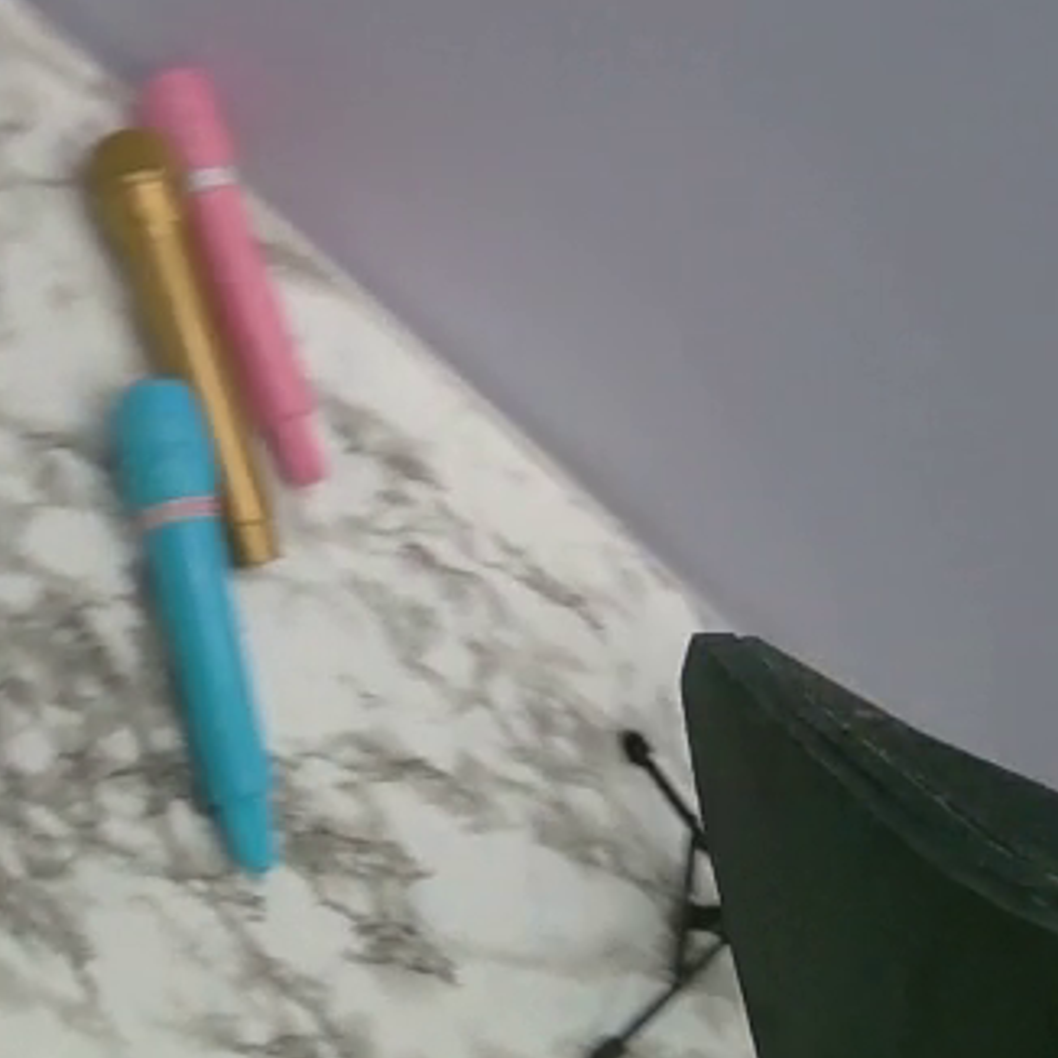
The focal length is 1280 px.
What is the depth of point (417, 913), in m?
0.65
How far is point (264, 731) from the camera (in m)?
0.62
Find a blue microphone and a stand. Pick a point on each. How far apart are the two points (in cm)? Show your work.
Blue microphone: pixel (163, 442), depth ≈ 59.3 cm
Stand: pixel (689, 913), depth ≈ 76.0 cm
Offset across the image ≈ 39.6 cm
Depth offset = 76.0 - 59.3 = 16.7 cm
Distance = √(offset across the image² + depth offset²) = √(39.6² + 16.7²) = 43.0 cm
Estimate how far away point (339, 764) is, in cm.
64.5
